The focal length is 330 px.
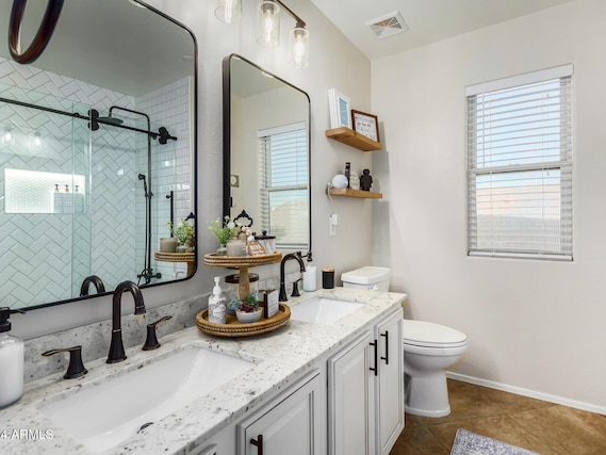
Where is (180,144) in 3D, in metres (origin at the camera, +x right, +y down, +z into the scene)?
(-0.49, -0.33, 1.35)

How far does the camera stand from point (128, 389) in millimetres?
996

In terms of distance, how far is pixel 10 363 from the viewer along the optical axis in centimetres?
81

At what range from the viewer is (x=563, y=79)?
2.22m

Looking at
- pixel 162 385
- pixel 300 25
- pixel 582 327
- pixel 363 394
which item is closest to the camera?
pixel 162 385

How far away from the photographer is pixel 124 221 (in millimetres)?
1156

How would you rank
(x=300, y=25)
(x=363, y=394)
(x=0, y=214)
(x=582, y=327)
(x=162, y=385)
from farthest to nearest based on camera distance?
(x=582, y=327) → (x=300, y=25) → (x=363, y=394) → (x=162, y=385) → (x=0, y=214)

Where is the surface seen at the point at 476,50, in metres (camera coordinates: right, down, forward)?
(1.35, -1.37, 2.51)

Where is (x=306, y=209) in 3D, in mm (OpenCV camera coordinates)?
(24, -114, 2087)

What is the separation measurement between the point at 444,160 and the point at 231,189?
73.3 inches

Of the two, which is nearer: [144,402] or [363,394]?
[144,402]

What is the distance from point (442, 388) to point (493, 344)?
2.05 ft

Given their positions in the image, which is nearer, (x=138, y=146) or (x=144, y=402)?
(x=144, y=402)

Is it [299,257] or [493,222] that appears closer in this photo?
[299,257]

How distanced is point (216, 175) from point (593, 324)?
2.55 metres

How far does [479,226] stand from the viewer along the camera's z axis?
8.32ft

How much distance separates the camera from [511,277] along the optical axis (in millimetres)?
2379

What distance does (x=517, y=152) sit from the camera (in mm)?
2384

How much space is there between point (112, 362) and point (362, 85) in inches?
106

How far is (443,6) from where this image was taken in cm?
223

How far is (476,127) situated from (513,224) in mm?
803

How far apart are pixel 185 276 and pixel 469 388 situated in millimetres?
2307

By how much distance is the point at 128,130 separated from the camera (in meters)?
1.17
